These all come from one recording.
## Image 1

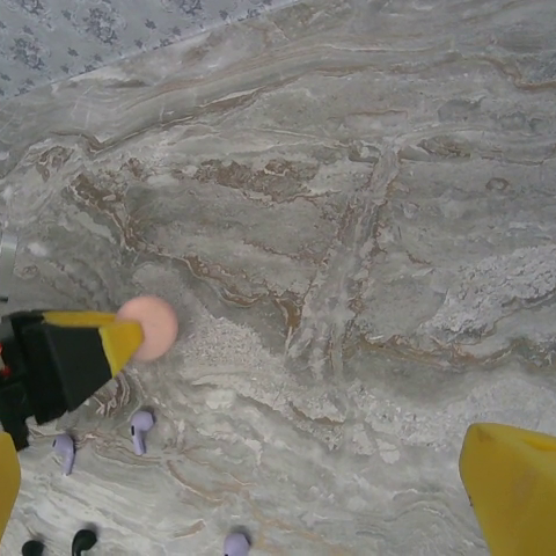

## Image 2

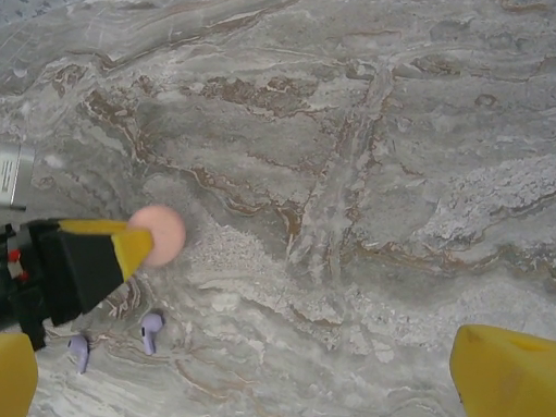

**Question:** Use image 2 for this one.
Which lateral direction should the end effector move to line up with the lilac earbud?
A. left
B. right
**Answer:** A

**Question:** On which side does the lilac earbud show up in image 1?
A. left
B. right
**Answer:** A

